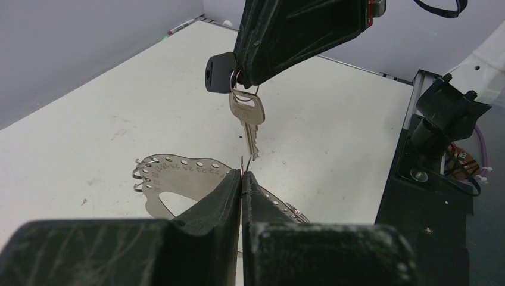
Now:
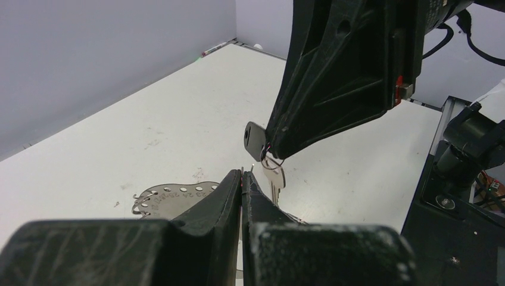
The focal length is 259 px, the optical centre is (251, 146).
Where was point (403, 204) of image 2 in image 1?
[380, 179]
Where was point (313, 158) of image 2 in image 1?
[291, 139]
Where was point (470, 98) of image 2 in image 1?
[439, 72]
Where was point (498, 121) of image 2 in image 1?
[464, 92]
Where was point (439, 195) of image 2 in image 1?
[413, 169]
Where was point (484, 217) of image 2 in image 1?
[453, 186]
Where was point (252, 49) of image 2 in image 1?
[221, 26]
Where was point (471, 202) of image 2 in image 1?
[442, 173]
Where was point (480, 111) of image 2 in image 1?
[450, 82]
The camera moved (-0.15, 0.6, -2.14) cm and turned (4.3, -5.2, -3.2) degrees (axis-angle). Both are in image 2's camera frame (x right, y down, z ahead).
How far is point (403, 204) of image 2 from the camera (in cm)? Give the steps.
Same point in image 1: (380, 179)
Lens distortion: small
Without the rotation = (380, 179) rotated by (-4.3, 5.2, 3.2) degrees = (410, 210)
Shift in x = 410 - 403 = 7 px, too small to triangulate
Estimated depth ≈ 45.8 cm
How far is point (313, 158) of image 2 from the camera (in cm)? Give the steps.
Same point in image 1: (291, 139)
Lens distortion: small
Without the rotation = (291, 139) rotated by (-4.3, 5.2, 3.2) degrees = (315, 161)
Shift in y = 161 - 158 = 3 px, too small to triangulate
Estimated depth ≈ 53.7 cm
